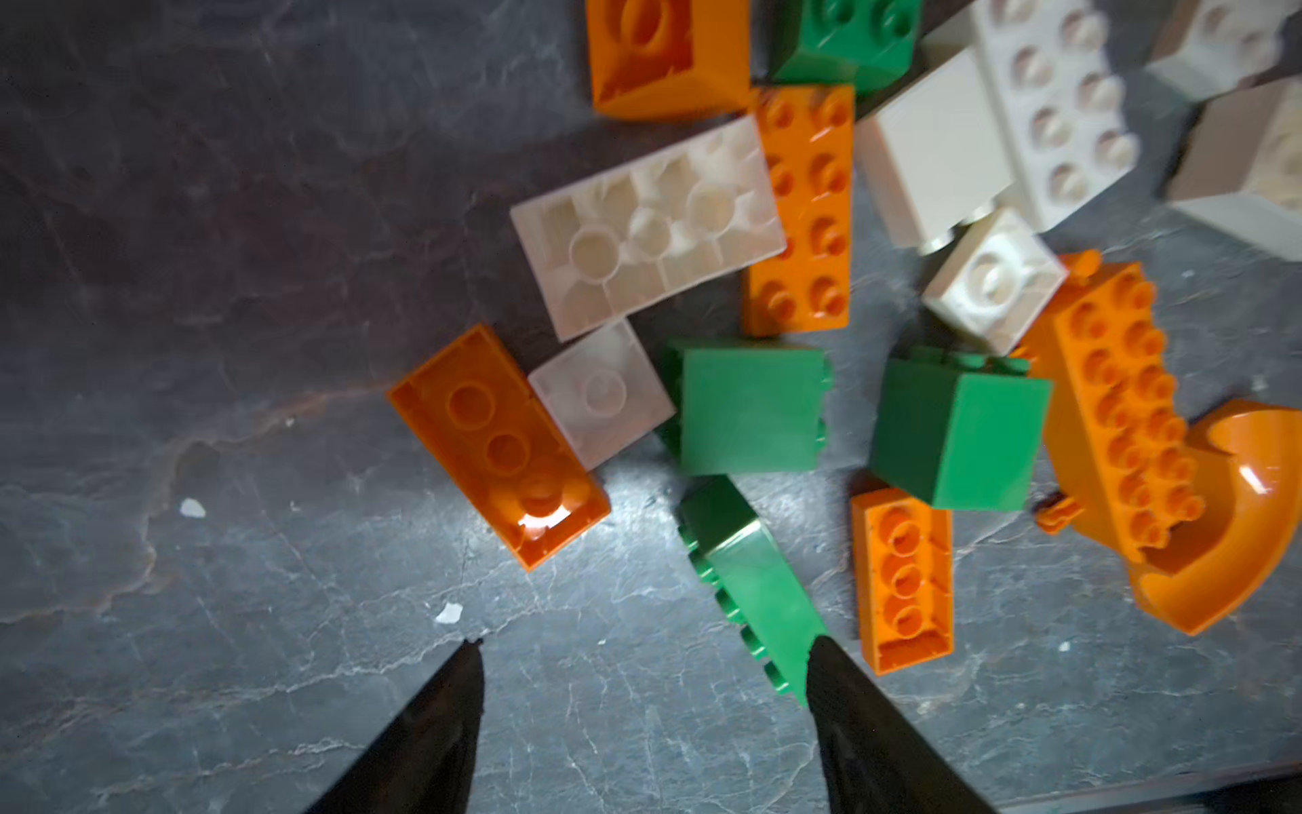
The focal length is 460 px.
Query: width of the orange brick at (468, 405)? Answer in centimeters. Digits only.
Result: 3.1
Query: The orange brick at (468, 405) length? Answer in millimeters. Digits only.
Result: 63
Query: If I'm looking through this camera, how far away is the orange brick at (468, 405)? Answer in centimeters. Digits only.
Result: 12.8
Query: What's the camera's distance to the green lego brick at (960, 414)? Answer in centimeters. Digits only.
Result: 12.9
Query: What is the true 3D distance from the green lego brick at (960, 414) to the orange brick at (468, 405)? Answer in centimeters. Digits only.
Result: 13.9
